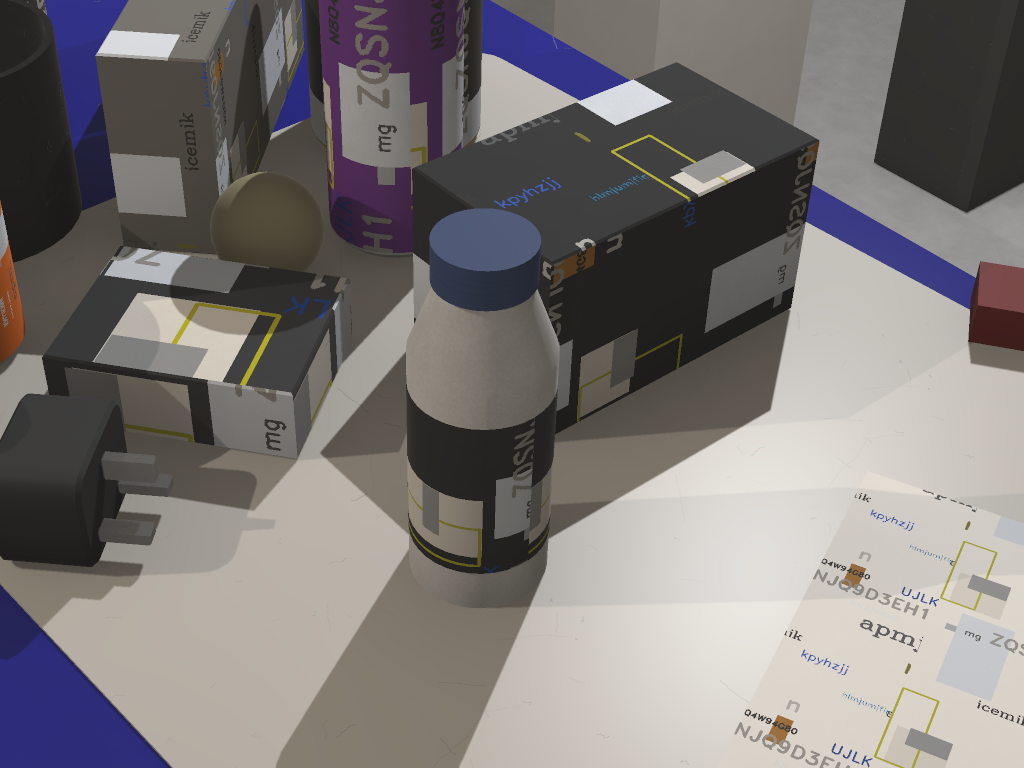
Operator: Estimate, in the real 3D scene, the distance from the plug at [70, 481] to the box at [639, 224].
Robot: 7.7 inches
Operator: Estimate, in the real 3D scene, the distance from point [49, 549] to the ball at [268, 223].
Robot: 6.1 inches
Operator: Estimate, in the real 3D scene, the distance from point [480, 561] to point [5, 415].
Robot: 7.3 inches
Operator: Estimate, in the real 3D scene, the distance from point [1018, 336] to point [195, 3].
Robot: 13.1 inches
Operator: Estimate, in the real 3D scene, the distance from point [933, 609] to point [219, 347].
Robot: 9.7 inches
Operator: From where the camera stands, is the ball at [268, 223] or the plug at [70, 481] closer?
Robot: the plug
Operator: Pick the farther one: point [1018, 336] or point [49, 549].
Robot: point [1018, 336]
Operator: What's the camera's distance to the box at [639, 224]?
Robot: 20.6 inches
